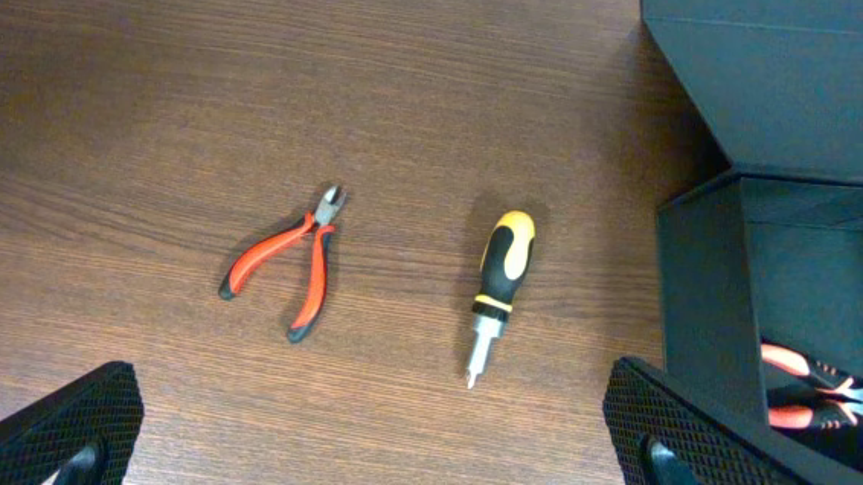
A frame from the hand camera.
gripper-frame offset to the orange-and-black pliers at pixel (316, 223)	left 4.1 centimeters, down 8.8 centimeters and forward 23.7 centimeters
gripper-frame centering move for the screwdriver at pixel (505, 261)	right 8.5 centimeters and down 9.9 centimeters
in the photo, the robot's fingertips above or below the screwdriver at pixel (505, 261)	below
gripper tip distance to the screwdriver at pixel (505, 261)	24.2 centimeters
